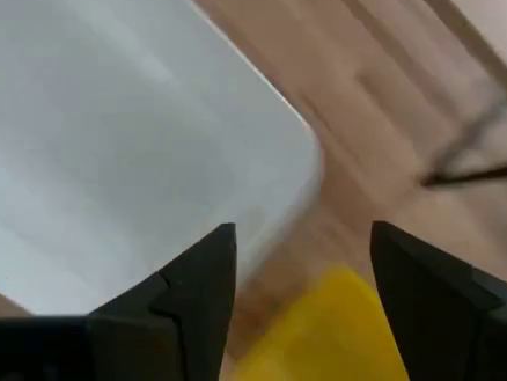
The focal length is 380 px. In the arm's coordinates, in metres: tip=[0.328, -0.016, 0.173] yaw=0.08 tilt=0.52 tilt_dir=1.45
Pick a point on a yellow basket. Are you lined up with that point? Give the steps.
Yellow basket: pixel (329, 319)
Going straight down, the gripper lands at: (263, 235)
Gap right in the image ≈ 0.052 m
Gap up in the image ≈ -0.064 m
Image right, in the arm's axes = (cos(yaw), sin(yaw)) = (cos(0.08), sin(0.08)) = (0.997, 0.080)
Image up, in the arm's axes = (-sin(yaw), cos(yaw)) = (-0.080, 0.997)
Move = gap right · image right + gap up · image up = 0.052 · (0.997, 0.080) + (-0.064) · (-0.080, 0.997) = (0.057, -0.060) m
Goal = tip + move = (0.328, -0.016) + (0.057, -0.060) = (0.385, -0.076) m
Distance to move = √(0.057² + (-0.060)²) = 0.083 m
Lined up (within 0.02 m)? 0.083 ≥ 0.02, so no
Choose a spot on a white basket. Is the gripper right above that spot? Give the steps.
White basket: pixel (68, 115)
Going straight down, the gripper lands at: (263, 235)
Gap right in the image ≈ -0.145 m
Gap up in the image ≈ 0.086 m
Image right, in the arm's axes = (cos(yaw), sin(yaw)) = (cos(0.08), sin(0.08)) = (0.997, 0.080)
Image up, in the arm's axes = (-sin(yaw), cos(yaw)) = (-0.080, 0.997)
Move = gap right · image right + gap up · image up = -0.145 · (0.997, 0.080) + 0.086 · (-0.080, 0.997) = (-0.151, 0.074) m
Goal = tip + move = (0.328, -0.016) + (-0.151, 0.074) = (0.177, 0.058) m
Distance to move = √((-0.151)² + 0.074²) = 0.168 m
Lined up (within 0.02 m)? 0.168 ≥ 0.02, so no
